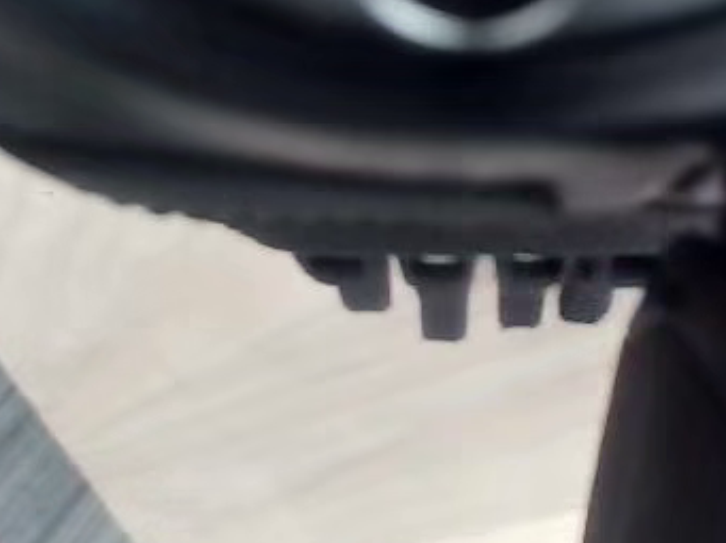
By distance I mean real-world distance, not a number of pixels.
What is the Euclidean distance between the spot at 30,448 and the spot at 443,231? It comes to 64.8 centimetres.
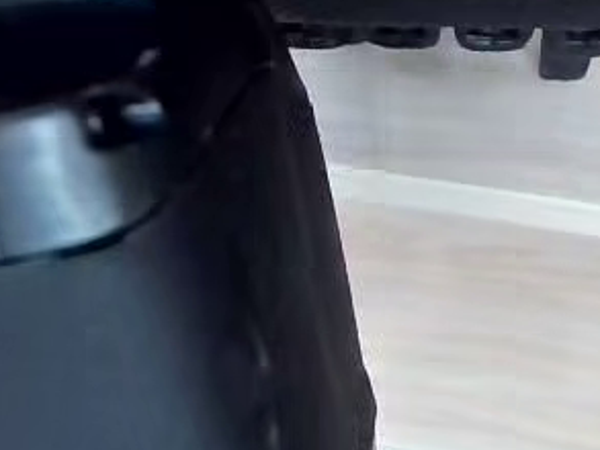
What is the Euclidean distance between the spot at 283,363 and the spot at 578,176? It comes to 11.2 centimetres.
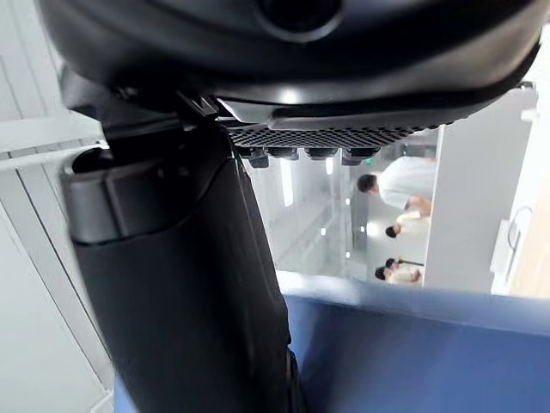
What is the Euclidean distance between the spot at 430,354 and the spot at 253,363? It comes to 9.0 centimetres.
